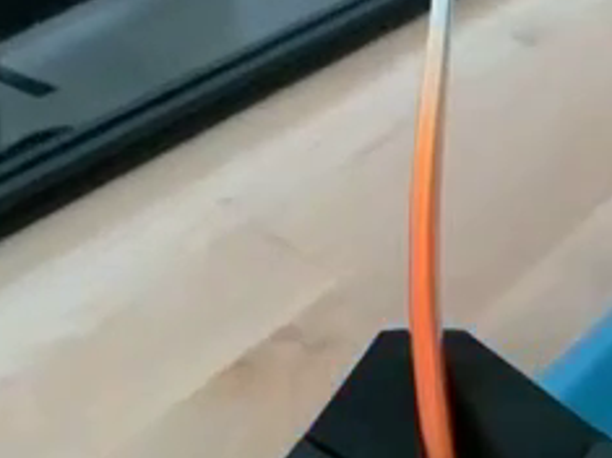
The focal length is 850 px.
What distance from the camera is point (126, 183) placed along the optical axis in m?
0.364

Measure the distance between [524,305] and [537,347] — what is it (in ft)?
0.065

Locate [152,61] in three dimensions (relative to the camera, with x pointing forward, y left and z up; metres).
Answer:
(2.052, 0.370, 0.408)

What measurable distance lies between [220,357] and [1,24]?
6.612ft

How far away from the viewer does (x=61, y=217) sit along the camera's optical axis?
34.9cm

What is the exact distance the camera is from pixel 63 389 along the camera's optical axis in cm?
28.0

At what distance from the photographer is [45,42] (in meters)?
2.151

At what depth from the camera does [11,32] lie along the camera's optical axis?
212.6 centimetres

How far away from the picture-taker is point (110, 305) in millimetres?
309

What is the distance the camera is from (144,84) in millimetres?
1977

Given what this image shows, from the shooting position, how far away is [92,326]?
30.1 centimetres

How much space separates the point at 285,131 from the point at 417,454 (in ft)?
1.061

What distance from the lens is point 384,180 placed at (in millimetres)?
360

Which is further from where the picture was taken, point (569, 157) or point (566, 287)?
point (569, 157)

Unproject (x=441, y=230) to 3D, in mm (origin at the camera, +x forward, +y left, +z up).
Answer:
(334, -54, 0)

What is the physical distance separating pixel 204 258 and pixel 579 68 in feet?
0.736

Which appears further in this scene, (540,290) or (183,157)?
(183,157)

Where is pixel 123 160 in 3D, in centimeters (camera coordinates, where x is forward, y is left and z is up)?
(36.7, 7.8, 3.0)

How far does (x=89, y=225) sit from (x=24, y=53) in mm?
1916

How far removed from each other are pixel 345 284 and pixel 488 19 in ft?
0.738
